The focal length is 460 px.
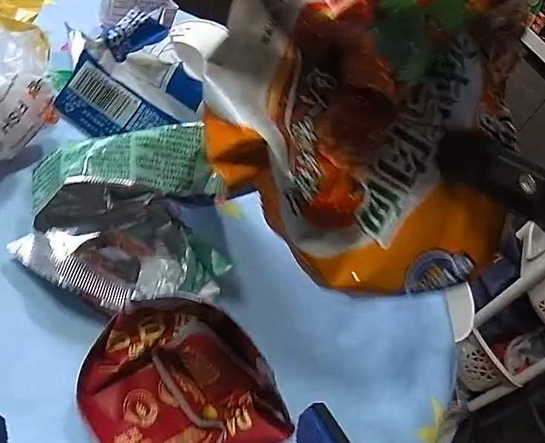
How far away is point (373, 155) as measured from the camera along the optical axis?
154mm

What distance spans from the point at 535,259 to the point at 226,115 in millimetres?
983

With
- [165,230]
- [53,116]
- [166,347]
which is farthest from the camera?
[53,116]

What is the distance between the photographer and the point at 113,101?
0.675ft

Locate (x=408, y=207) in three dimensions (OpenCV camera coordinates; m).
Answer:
(0.049, -0.006, 0.157)

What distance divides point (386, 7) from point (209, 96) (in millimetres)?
63

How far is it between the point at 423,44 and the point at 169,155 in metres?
0.113

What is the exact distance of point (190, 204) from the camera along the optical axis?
0.210m

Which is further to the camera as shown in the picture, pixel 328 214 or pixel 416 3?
pixel 328 214

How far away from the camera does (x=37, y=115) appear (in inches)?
8.80

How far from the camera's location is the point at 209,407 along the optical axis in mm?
161

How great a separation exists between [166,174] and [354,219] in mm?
83

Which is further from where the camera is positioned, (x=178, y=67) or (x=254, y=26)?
(x=178, y=67)

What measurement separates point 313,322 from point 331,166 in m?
0.127

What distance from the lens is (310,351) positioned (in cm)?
23.8

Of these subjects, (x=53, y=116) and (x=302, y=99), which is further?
(x=53, y=116)

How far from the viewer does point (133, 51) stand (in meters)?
0.209

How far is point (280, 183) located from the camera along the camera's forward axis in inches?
5.69

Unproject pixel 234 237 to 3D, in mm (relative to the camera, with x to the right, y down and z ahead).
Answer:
(-23, 9, 268)

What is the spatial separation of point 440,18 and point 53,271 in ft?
0.575

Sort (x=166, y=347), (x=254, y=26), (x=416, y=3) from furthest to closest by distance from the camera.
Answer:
(x=166, y=347), (x=254, y=26), (x=416, y=3)

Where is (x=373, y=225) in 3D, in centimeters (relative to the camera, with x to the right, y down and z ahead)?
(3.5, 0.0, 15.5)

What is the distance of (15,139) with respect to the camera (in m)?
0.213
